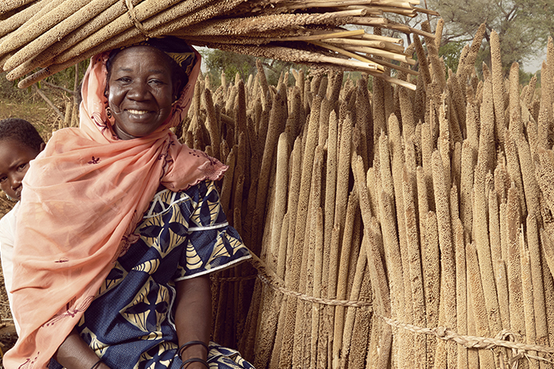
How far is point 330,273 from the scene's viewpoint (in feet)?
5.96

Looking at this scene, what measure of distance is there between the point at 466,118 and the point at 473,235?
0.35 m

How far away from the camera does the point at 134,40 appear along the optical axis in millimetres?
1644

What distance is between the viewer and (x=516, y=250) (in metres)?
1.41

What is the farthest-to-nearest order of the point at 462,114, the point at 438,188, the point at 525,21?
the point at 525,21 > the point at 462,114 > the point at 438,188

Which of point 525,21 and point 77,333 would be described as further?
point 525,21

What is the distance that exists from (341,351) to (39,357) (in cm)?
89

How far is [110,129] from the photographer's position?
5.73 feet

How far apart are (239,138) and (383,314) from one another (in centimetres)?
81

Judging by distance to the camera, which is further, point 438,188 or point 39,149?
point 39,149

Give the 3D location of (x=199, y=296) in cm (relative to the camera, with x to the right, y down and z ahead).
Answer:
(-24, 35, 181)

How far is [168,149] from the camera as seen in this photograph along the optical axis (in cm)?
181

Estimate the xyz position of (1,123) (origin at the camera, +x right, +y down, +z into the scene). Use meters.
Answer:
(-0.93, -0.20, 1.92)

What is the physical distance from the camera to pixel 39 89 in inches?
112

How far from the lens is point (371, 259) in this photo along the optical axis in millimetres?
1668

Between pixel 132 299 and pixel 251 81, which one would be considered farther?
pixel 251 81

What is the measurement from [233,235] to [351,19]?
2.55 feet

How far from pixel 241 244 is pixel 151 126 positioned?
48 centimetres

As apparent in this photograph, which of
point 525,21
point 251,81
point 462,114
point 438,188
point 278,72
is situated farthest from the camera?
point 525,21

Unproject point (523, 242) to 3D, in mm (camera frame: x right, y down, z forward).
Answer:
(580, 136, 1400)

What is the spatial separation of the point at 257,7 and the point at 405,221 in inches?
27.5

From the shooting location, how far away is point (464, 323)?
1.49m

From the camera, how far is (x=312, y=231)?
1.86m
